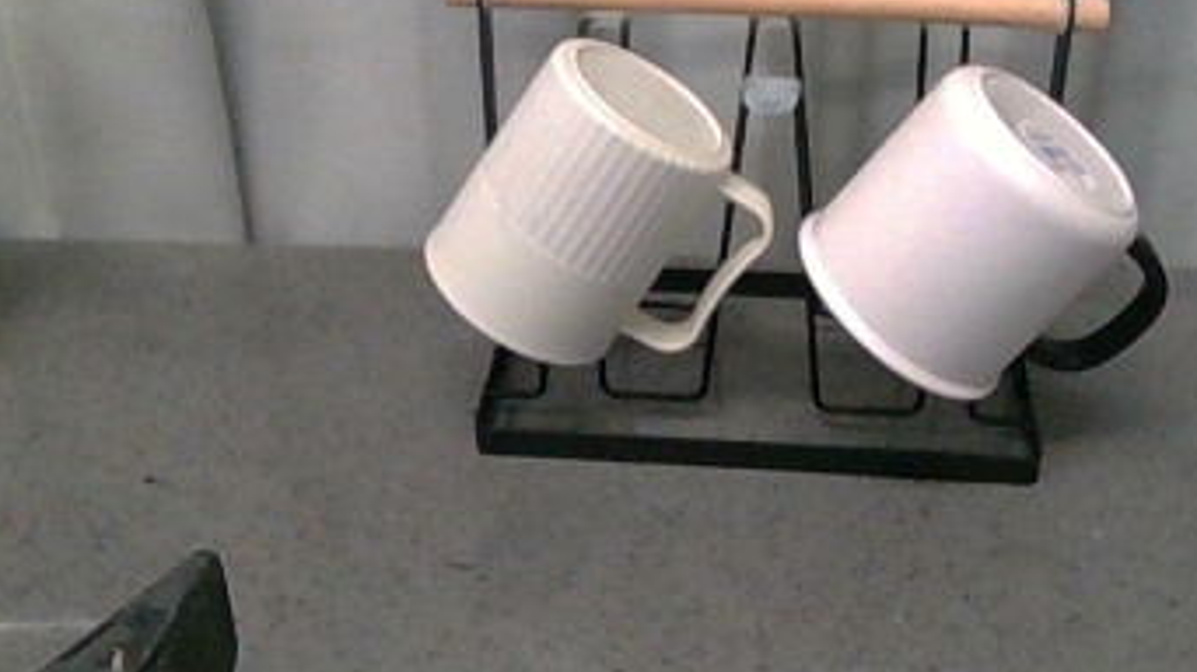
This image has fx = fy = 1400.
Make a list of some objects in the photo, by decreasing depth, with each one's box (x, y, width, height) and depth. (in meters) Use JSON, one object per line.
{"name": "white mug", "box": [424, 38, 350, 326], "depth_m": 0.489}
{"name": "white mug", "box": [798, 66, 368, 333], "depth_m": 0.459}

